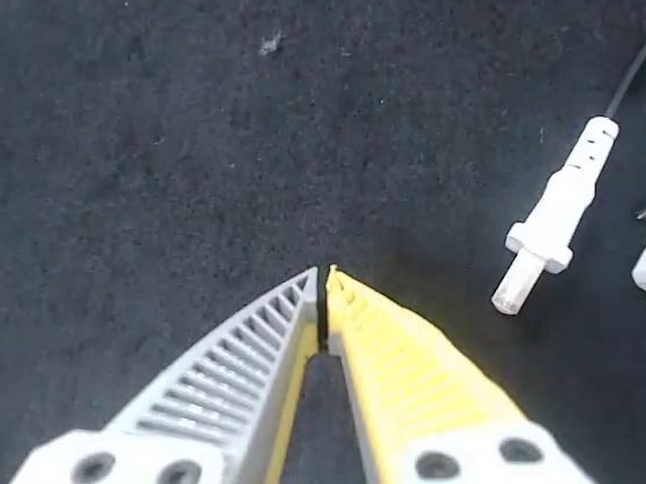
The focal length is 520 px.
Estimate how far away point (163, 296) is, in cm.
15.5
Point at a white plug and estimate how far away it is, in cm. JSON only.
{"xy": [538, 240], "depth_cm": 12.0}
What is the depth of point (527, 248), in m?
0.123
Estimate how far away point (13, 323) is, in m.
0.162
